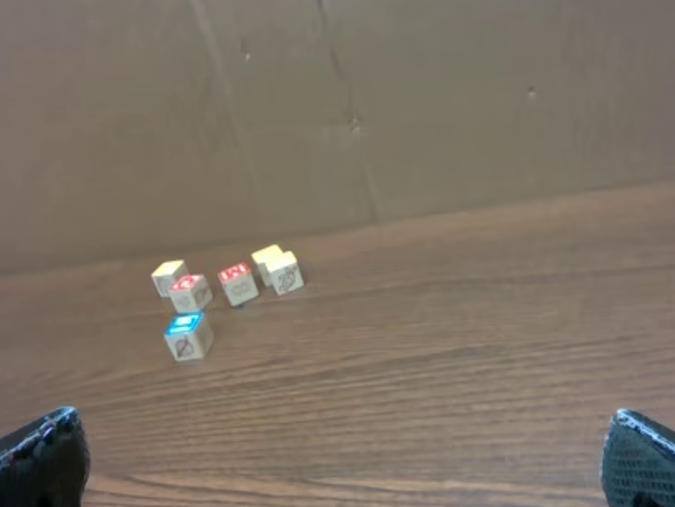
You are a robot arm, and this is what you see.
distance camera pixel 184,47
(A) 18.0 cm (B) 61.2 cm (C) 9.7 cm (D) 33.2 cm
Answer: B
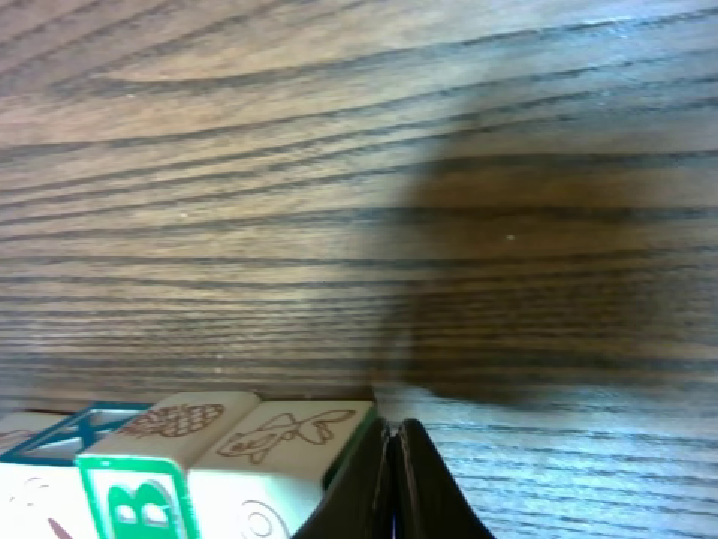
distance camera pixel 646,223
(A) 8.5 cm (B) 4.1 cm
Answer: A
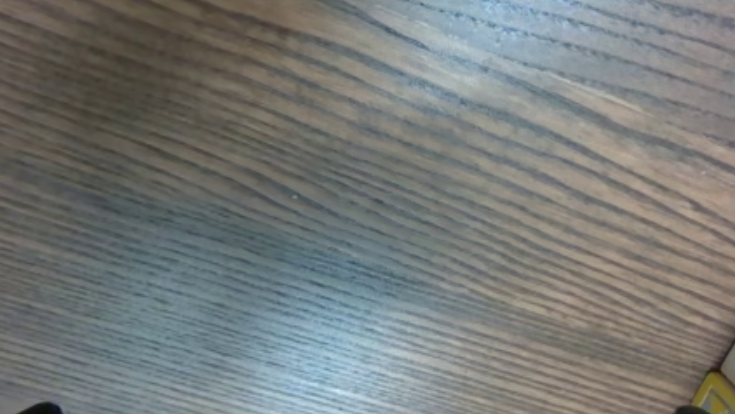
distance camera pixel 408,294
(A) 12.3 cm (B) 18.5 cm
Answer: B
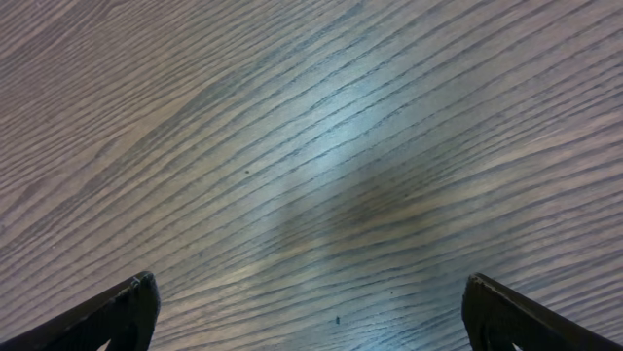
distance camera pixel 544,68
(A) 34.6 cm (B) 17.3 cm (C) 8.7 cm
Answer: B
